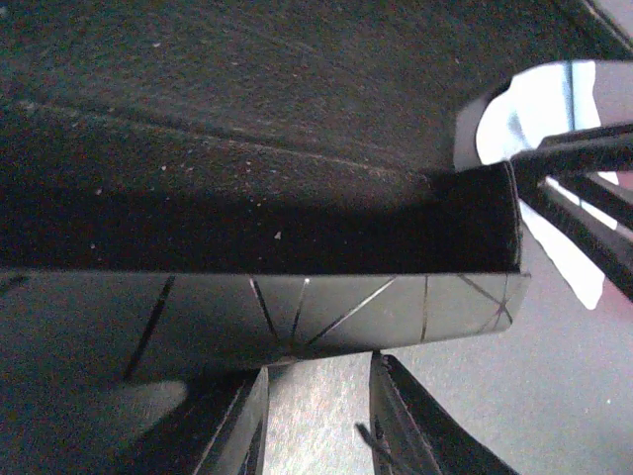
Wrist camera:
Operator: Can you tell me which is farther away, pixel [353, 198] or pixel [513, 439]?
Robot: pixel [513, 439]
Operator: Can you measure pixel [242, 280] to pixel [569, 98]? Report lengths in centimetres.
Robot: approximately 21.4 cm
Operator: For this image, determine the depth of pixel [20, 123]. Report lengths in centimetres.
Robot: approximately 7.5 cm
